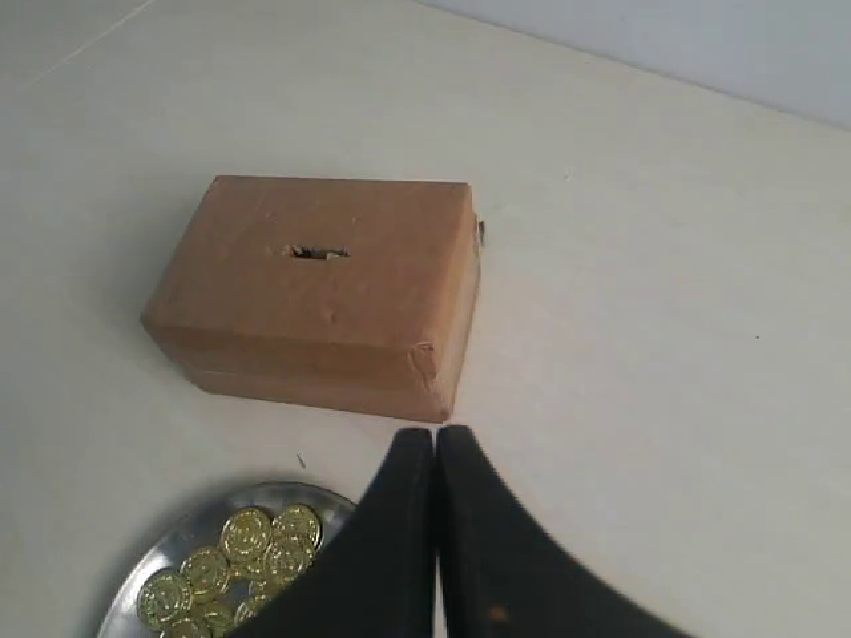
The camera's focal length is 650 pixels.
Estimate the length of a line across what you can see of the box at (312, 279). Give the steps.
Physical size ~ 16.0 cm
Endpoints: (296, 402), (326, 179)
Apparent size = sqrt((326 - 296)**2 + (402 - 179)**2) = 225 px
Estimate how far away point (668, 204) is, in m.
0.537
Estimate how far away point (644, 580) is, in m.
0.380
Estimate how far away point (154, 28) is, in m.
0.831
